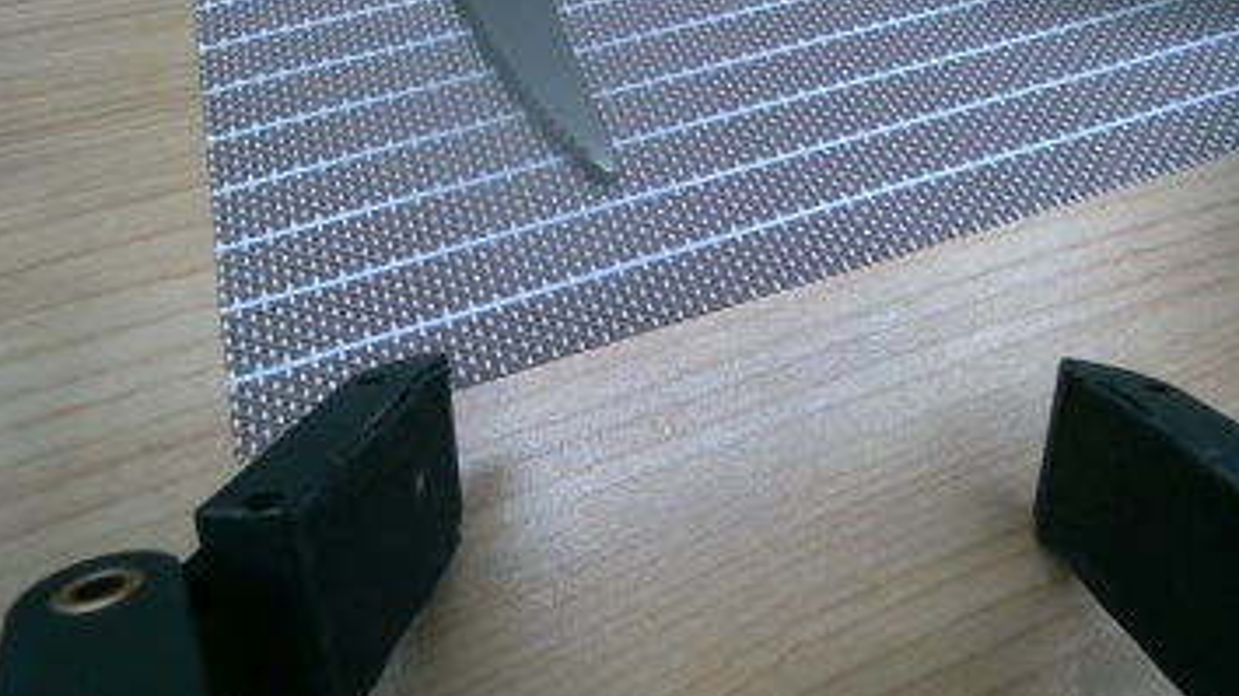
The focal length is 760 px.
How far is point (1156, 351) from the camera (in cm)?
11.3
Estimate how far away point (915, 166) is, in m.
0.13
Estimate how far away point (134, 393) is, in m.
0.11
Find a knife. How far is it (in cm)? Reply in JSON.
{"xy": [509, 12], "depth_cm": 14.6}
